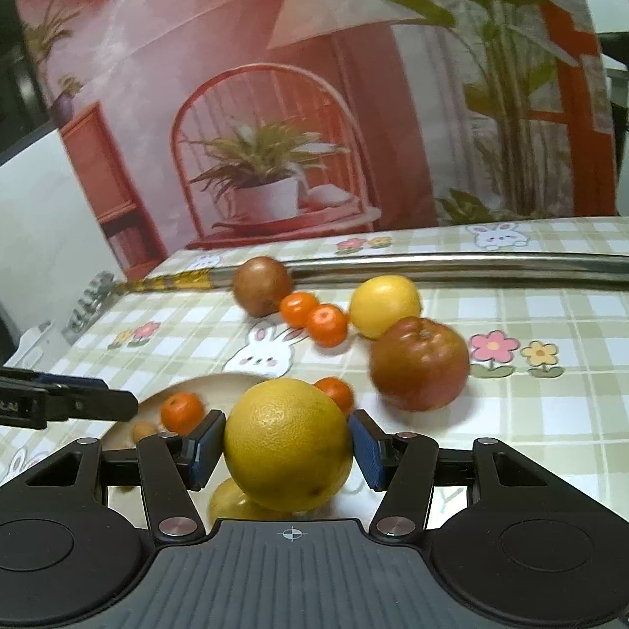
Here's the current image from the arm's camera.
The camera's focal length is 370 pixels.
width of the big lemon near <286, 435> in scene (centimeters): 4.5
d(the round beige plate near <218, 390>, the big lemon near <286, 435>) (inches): 7.5
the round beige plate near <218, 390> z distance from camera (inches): 11.7
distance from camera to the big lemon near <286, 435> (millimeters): 118
